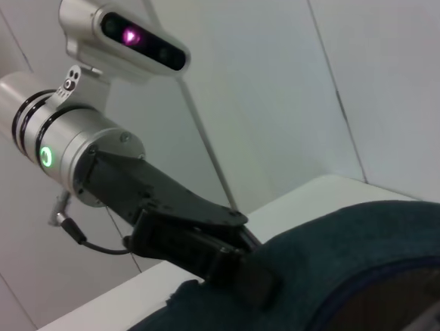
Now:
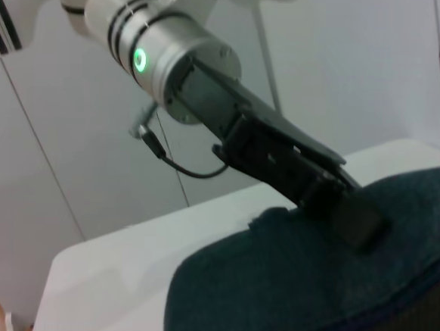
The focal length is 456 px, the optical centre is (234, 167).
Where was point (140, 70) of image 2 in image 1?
[48, 165]
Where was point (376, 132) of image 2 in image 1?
[302, 171]
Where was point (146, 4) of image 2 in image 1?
[45, 100]
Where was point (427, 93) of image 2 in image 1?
[334, 131]
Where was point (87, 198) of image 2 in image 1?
[34, 285]
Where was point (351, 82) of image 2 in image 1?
[270, 129]
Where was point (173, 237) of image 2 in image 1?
[118, 312]
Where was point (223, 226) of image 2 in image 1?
[167, 291]
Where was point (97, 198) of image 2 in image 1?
[44, 283]
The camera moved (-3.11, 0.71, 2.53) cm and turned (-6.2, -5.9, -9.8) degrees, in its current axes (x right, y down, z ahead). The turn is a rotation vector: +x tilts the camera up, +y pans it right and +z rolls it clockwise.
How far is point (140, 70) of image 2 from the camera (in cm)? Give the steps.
Same point in image 1: (48, 165)
Lens distortion: small
Without the rotation = (48, 165) rotated by (6.2, 5.9, 9.8) degrees = (106, 90)
Parallax in x = 106 - 140 = -34 px
Pixels from centre = 106 - 234 = -128 px
Depth = (focal length * move right - pixels from centre * move ahead) / parallax = (456 * (-3.11) - (-128) * 2.53) / (-34) = (-1418.16 - (-323.84)) / (-34) = -1094.32 / (-34) = 32.2 cm
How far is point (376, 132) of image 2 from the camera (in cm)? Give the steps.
Same point in image 1: (302, 171)
Lens distortion: small
Without the rotation = (302, 171) rotated by (6.2, 5.9, 9.8) degrees = (354, 137)
Parallax in x = 354 - 376 = -22 px
Pixels from centre = 354 - 234 = 120 px
Depth = (focal length * move right - pixels from centre * move ahead) / parallax = (456 * (-3.11) - 120 * 2.53) / (-22) = (-1418.16 - 303.6) / (-22) = -1721.76 / (-22) = 78.3 cm
